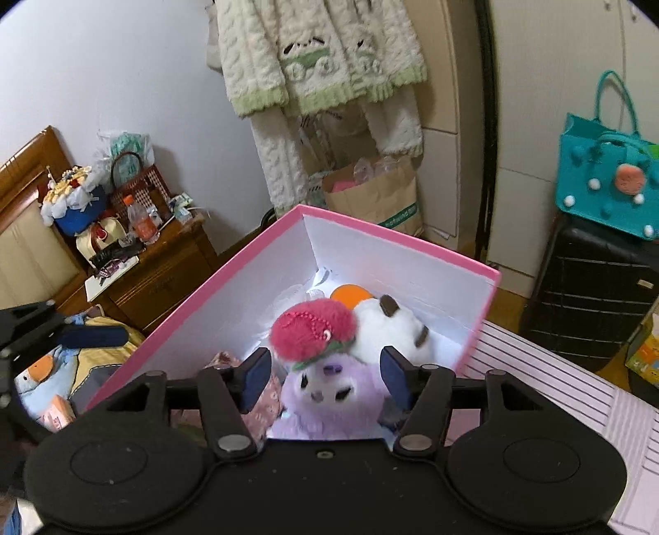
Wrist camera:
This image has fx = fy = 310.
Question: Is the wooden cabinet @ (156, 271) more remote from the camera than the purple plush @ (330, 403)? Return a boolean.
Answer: True

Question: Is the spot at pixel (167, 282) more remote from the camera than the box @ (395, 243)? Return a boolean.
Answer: True

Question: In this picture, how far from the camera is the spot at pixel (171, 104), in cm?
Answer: 92.5 cm.

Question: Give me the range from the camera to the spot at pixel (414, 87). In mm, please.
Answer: 830 mm.

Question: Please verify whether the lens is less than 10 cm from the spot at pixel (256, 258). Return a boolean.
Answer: False

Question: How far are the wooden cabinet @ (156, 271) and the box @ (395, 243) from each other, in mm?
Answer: 841 mm.

